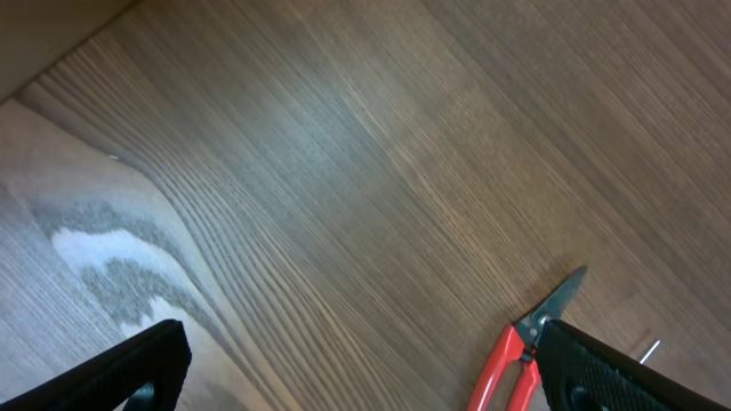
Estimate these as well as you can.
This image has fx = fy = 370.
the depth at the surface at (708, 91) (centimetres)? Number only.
33.1
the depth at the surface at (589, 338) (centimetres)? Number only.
8.0
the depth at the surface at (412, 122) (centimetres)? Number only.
32.3
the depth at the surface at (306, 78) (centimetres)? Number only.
32.1
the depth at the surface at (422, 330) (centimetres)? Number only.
31.8
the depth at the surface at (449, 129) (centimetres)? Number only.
32.3
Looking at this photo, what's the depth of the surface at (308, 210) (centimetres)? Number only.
31.8
